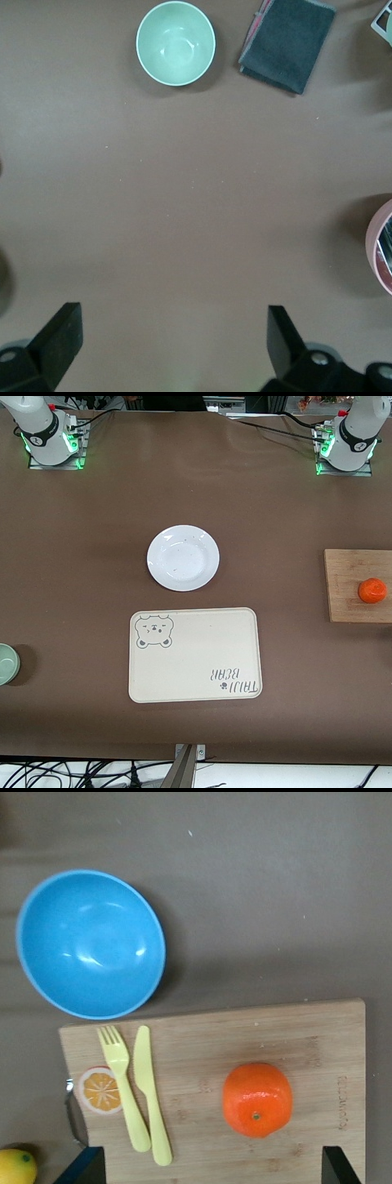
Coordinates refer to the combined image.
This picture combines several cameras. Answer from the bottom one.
Prompt: Approach-axis distance from fingertips to the orange at pixel (256, 1100), please.
Response: Roughly 18.4 centimeters.

Prompt: Work out how the tool tip must move in its own frame to touch the wooden cutting board at pixel (310, 1045).
Response: Looks like 8.9 centimeters right, 1.0 centimeters up and 23.3 centimeters forward.

Prompt: Give the lateral move that would center the gripper on the orange at pixel (256, 1100).
Response: I'd say 2.7 centimeters right.

